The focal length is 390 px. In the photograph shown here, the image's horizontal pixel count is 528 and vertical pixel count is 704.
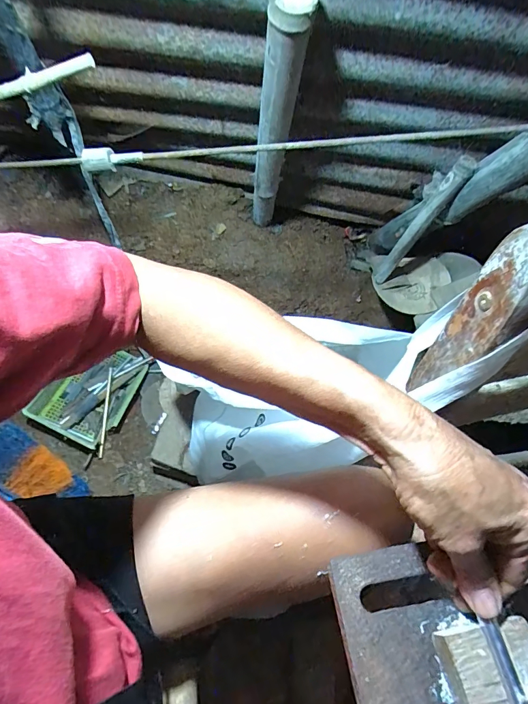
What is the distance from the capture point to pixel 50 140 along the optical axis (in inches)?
22.09

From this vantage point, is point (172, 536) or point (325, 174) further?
point (325, 174)

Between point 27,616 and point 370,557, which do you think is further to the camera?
point 370,557

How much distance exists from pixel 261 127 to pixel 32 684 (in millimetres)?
685

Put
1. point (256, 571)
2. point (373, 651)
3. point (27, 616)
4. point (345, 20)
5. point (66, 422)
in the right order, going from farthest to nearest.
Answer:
point (66, 422), point (345, 20), point (256, 571), point (373, 651), point (27, 616)

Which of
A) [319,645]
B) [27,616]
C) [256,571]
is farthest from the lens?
[319,645]

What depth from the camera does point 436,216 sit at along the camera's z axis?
2.148 feet

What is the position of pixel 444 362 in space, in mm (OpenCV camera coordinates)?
(150, 9, 325)

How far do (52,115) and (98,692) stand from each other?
24.59 inches

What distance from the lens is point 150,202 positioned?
0.806 meters

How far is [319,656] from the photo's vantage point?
68.3 centimetres

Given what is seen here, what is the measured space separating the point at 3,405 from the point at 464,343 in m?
0.320

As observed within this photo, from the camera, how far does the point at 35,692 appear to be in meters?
0.203

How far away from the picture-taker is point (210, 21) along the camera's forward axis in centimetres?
45.9

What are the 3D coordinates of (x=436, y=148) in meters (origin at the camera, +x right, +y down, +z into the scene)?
(0.277, -0.328, 0.630)

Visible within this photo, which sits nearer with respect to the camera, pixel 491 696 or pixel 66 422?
pixel 491 696

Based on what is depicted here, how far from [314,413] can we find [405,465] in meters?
0.063

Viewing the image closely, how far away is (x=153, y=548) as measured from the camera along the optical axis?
35.4cm

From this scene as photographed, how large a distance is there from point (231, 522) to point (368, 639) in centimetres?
14.5

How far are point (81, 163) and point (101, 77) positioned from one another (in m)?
0.153

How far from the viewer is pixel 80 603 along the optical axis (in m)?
0.305

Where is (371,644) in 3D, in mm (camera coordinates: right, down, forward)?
(65, 177, 235)

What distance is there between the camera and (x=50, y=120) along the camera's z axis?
51.1 centimetres
